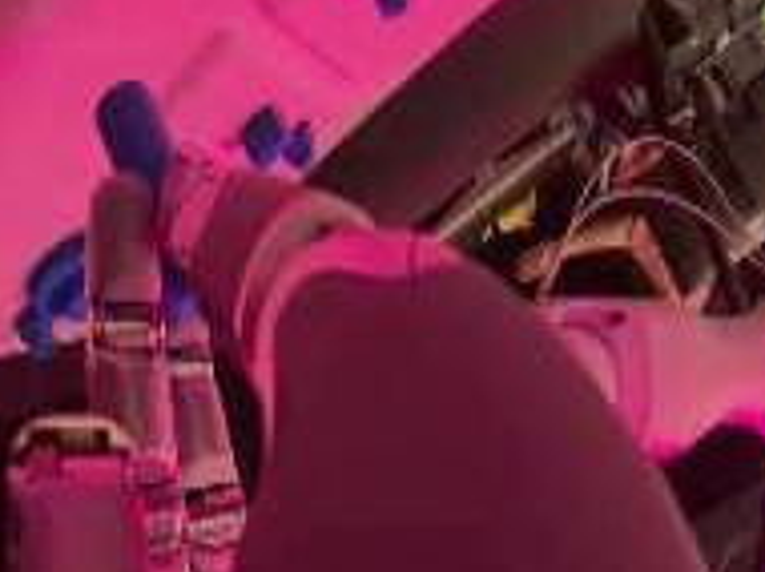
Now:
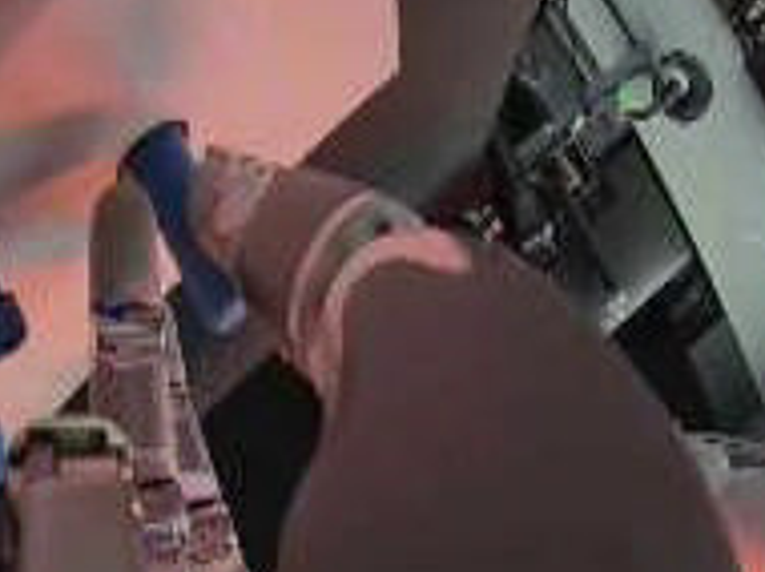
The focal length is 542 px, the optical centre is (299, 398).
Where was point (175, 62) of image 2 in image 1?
out of view
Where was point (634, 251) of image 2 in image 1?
out of view
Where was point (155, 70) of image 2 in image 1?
out of view
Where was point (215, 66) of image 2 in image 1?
out of view
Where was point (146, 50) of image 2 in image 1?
out of view
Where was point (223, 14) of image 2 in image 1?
out of view
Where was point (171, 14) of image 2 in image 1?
out of view
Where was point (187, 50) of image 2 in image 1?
out of view
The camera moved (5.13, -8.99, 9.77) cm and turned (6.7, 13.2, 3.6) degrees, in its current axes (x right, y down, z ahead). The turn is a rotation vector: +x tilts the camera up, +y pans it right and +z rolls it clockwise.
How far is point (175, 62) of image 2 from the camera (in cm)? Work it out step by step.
In image 1: out of view, so can't triangulate
Depth ≈ 11.7 cm
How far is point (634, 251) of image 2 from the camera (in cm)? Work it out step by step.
In image 1: out of view, so can't triangulate
Depth ≈ 133.2 cm
